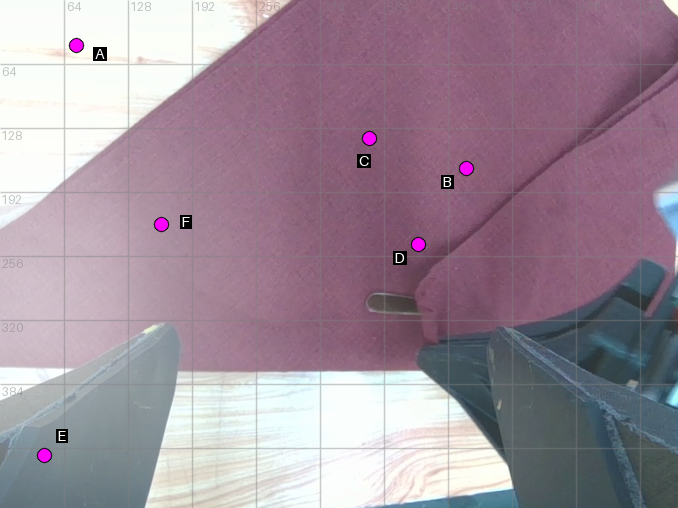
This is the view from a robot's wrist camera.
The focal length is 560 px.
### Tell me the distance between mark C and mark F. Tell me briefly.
~12.5 cm

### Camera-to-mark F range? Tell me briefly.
Depth: 28.7 cm.

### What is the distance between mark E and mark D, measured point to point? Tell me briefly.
Looks like 26.9 cm.

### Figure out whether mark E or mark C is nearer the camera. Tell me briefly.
Mark E, I think.

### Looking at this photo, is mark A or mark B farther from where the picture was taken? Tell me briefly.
It would be mark B.

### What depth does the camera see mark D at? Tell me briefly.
About 33.1 cm.

